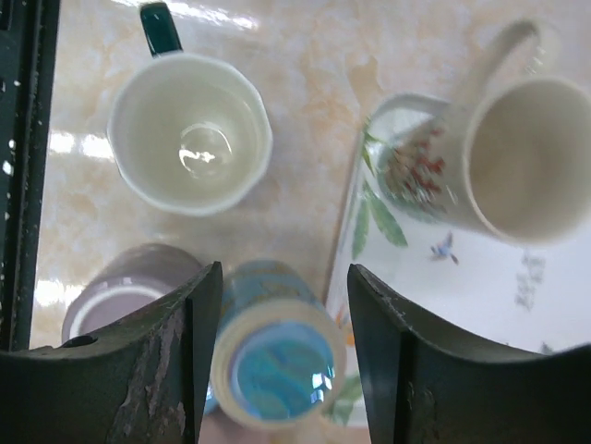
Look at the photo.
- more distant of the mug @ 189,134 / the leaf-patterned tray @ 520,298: The leaf-patterned tray
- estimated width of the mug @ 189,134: 81mm
